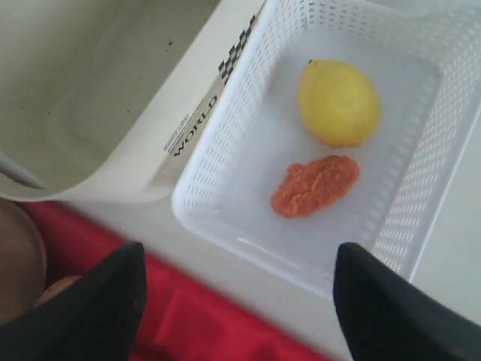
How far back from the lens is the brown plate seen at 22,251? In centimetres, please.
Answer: ~32.8 cm.
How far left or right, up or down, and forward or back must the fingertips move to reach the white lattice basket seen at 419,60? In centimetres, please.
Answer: 15.0 cm to the right, then 4.7 cm up, then 21.6 cm forward.
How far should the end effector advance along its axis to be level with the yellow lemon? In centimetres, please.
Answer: ~16.1 cm.
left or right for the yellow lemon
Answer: Right.
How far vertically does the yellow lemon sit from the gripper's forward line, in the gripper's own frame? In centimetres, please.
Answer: 2.4 cm up.
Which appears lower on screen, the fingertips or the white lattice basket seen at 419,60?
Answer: The fingertips.
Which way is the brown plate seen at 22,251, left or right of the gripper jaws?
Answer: Left.
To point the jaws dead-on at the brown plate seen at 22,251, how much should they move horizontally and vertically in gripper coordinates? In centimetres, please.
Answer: 18.9 cm to the left, then 11.2 cm down.
